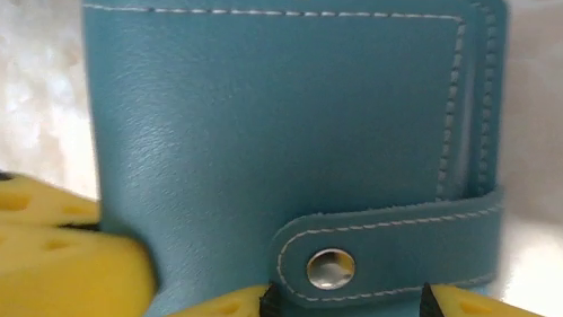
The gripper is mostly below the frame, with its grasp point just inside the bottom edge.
1. to point at the strap at <436, 241> how must the gripper move in left right and up down
(in centimetres) Leave out the unit. Count right and up as positive.
[1.8, 1.3]
2. to point at the wallet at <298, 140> how must the gripper move in left right and up down
(in centimetres) Leave out the unit. Positive means right and up.
[-1.0, 3.5]
3. Give the along-axis distance from the fingertip plane to the wallet. (in centimetres) Leave out the unit.
0.7
